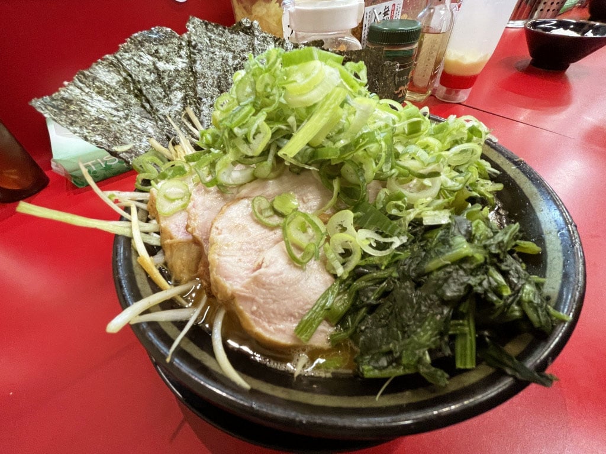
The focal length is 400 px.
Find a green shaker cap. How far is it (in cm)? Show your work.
Location: (395, 32)
Edge pixels: (367, 35), (420, 30)
Apparent size = sqrt((420 - 367)^2 + (35 - 30)^2) = 53 px
True size: about 4.7 cm
Distance from the camera = focal length * true size / apparent size = 400 * 4.7 / 53 = 35.5 cm
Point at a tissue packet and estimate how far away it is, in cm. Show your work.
Location: (83, 153)
Edge pixels: (50, 141), (119, 174)
Apparent size = sqrt((119 - 50)^2 + (174 - 141)^2) = 76 px
True size: about 6.6 cm
Distance from the camera = focal length * true size / apparent size = 400 * 6.6 / 76 = 34.7 cm
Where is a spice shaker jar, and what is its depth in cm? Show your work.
Location: (397, 48)
Edge pixels: (392, 19), (403, 101)
Apparent size = sqrt((403 - 392)^2 + (101 - 19)^2) = 83 px
True size: about 7.4 cm
Distance from the camera = focal length * true size / apparent size = 400 * 7.4 / 83 = 35.7 cm
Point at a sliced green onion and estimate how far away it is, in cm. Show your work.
Location: (314, 123)
Edge pixels: (283, 157), (344, 89)
Apparent size = sqrt((344 - 283)^2 + (157 - 89)^2) = 91 px
True size: about 4.5 cm
Distance from the camera = focal length * true size / apparent size = 400 * 4.5 / 91 = 19.8 cm
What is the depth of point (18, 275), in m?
0.284
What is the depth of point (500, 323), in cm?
17.5
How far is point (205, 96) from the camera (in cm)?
32.5
